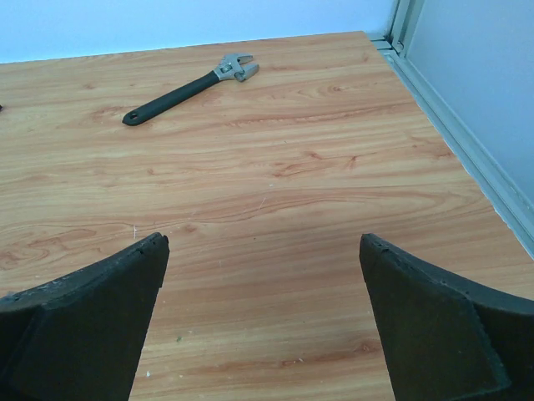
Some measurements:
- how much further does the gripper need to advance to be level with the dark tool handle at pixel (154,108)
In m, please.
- 0.24 metres
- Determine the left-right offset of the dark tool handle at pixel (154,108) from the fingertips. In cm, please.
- 12 centimetres to the left
